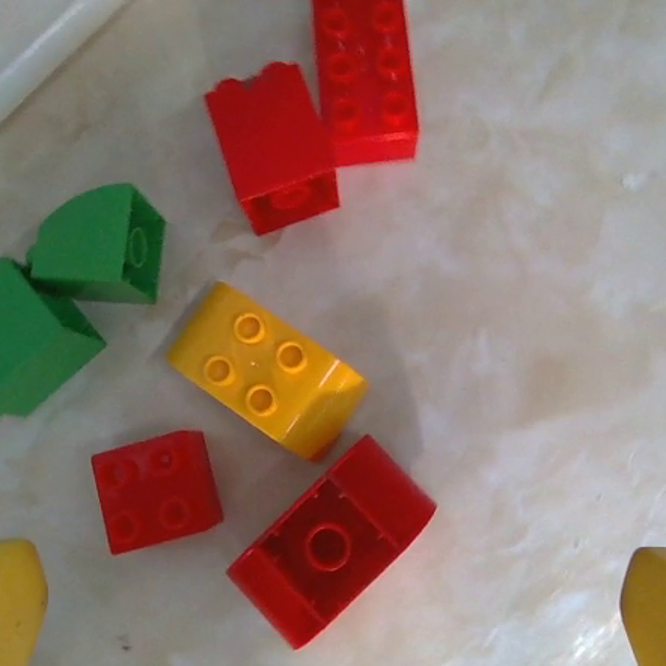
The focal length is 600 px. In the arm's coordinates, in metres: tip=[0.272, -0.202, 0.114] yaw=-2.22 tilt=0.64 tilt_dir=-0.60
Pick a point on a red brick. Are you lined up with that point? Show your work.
Red brick: pixel (330, 543)
Spot straight below the gripper: (341, 526)
Offset right in the image: about -0.003 m
Offset up in the image: about -0.005 m
Image right, in the arm's axes = (cos(yaw), sin(yaw)) = (cos(-2.22), sin(-2.22)) = (-0.605, -0.797)
Image up, in the arm's axes = (-sin(yaw), cos(yaw)) = (0.797, -0.605)
Move = offset right * image right + offset up * image up = -0.003 * (-0.605, -0.797) + (-0.005) * (0.797, -0.605) = (-0.002, 0.005) m
Target = tip + move = (0.272, -0.202) + (-0.002, 0.005) = (0.270, -0.197) m
Length of the move = sqrt((-0.002)^2 + 0.005^2) = 0.005 m
Lined up (within 0.02 m)? 0.005 < 0.02, so yes
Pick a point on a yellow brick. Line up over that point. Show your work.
Yellow brick: pixel (265, 371)
Spot straight below the gripper: (341, 526)
Offset right in the image: about -0.023 m
Offset up in the image: about 0.047 m
Image right, in the arm's axes = (cos(yaw), sin(yaw)) = (cos(-2.22), sin(-2.22)) = (-0.605, -0.797)
Image up, in the arm's axes = (-sin(yaw), cos(yaw)) = (0.797, -0.605)
Move = offset right * image right + offset up * image up = -0.023 * (-0.605, -0.797) + 0.047 * (0.797, -0.605) = (0.051, -0.010) m
Target = tip + move = (0.272, -0.202) + (0.051, -0.010) = (0.323, -0.212) m
Length of the move = sqrt(0.051^2 + (-0.010)^2) = 0.052 m
Already lined up (within 0.02 m)? 0.052 >= 0.02, so no
